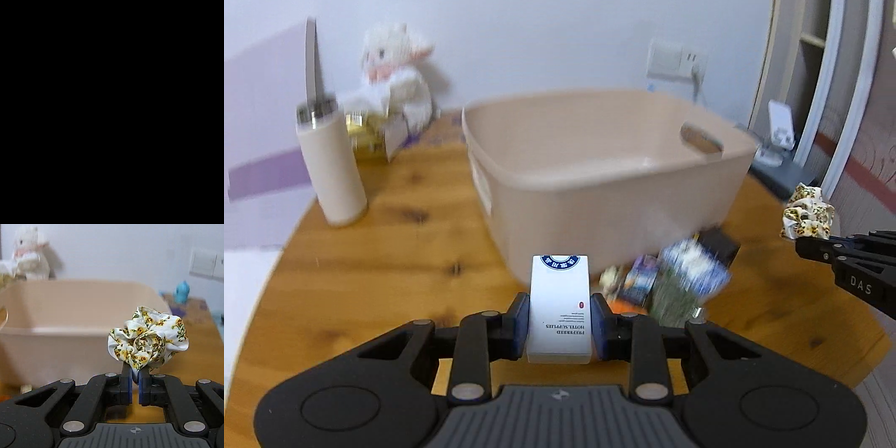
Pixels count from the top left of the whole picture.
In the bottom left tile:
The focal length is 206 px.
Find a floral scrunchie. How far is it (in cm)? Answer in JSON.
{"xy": [148, 338], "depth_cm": 13.3}
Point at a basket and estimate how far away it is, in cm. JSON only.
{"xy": [71, 291], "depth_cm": 40.8}
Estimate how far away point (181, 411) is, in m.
0.066
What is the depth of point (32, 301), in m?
0.399
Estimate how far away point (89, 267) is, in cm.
72.2
